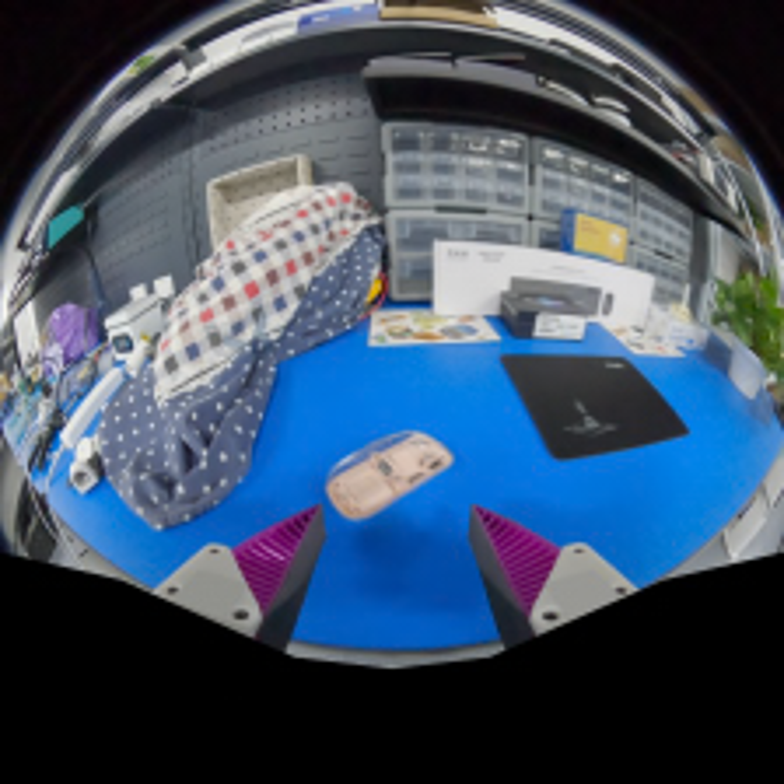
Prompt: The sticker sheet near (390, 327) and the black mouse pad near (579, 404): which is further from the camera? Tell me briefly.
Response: The more distant is the sticker sheet.

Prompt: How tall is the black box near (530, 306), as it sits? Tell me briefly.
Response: It's 2.7 inches tall.

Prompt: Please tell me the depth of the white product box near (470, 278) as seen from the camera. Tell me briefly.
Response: I'd say 20.5 inches.

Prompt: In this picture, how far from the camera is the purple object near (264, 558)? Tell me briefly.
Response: Looks like 3.8 inches.

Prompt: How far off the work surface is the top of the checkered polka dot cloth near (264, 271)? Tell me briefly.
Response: Its top is 9.7 inches up.

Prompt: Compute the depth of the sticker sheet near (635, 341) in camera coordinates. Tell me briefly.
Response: The camera is 19.2 inches from the sticker sheet near (635, 341).

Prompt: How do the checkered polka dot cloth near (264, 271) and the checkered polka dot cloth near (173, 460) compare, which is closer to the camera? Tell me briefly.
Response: Going with the checkered polka dot cloth near (173, 460).

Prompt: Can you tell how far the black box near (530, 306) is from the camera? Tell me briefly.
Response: 18.6 inches, roughly.

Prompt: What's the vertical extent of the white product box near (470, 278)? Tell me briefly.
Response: It's 5.2 inches tall.

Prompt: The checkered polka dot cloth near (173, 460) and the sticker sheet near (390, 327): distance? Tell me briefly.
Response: Around 15.8 inches, point to point.

